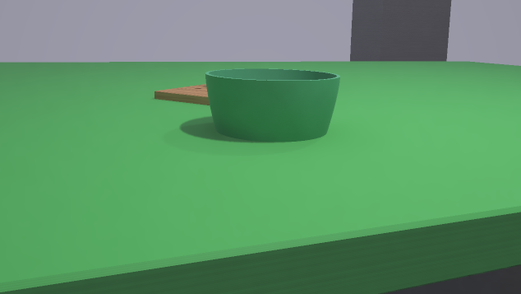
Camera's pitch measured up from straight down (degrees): 76°
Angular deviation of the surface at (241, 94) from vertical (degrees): 8°
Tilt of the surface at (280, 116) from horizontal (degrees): 78°
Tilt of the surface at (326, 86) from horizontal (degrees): 85°
